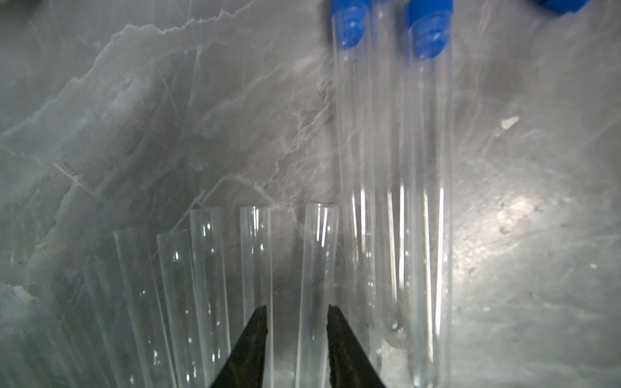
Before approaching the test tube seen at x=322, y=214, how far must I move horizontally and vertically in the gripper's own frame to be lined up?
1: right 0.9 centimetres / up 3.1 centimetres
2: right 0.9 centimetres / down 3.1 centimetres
1

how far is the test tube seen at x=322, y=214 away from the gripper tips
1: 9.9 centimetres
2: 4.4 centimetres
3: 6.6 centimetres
2

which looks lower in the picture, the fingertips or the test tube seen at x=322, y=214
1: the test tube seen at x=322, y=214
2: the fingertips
2

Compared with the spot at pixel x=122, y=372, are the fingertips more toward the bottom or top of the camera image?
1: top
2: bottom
1

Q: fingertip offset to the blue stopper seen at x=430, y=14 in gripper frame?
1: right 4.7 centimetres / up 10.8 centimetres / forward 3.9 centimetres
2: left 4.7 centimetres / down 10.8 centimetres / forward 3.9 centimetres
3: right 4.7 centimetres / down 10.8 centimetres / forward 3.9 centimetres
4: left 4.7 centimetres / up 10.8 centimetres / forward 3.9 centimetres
1

